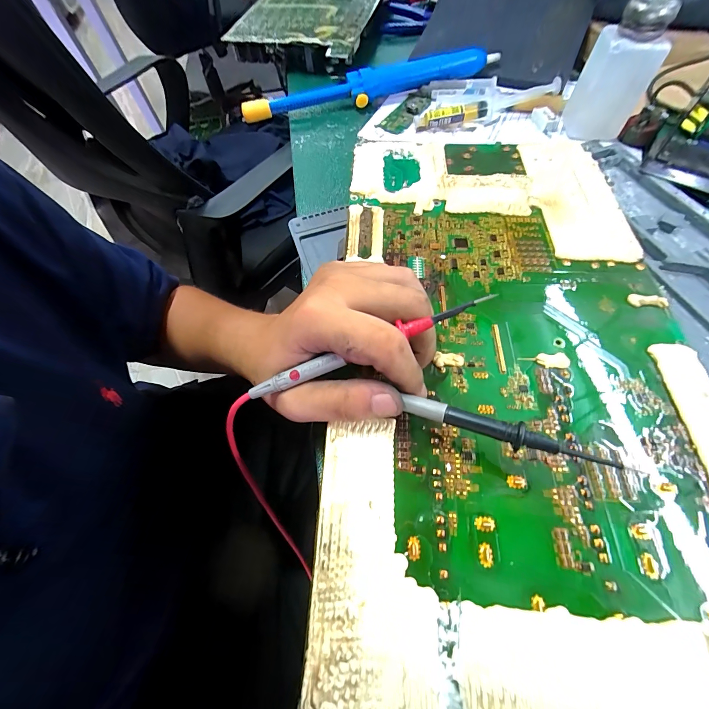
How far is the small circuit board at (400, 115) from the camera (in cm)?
39.3
